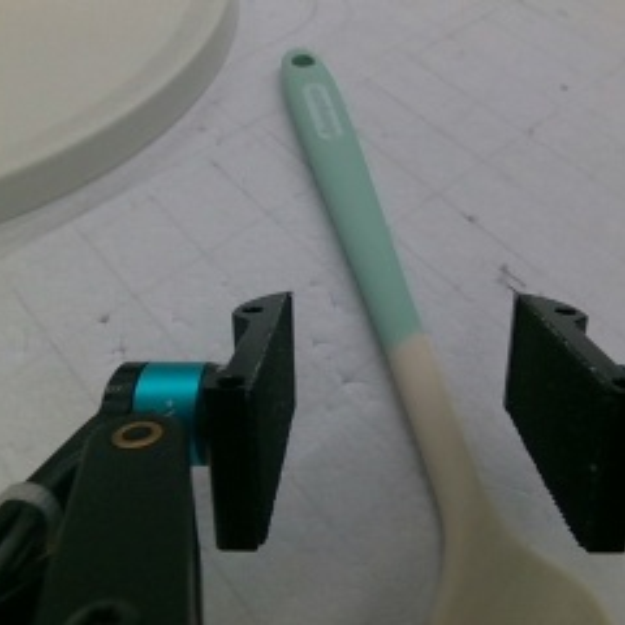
Question: please estimate depth for the green handle
Answer: 6.4 inches.

Question: The green handle less wide than 1 inch? (yes/no)
Answer: Yes.

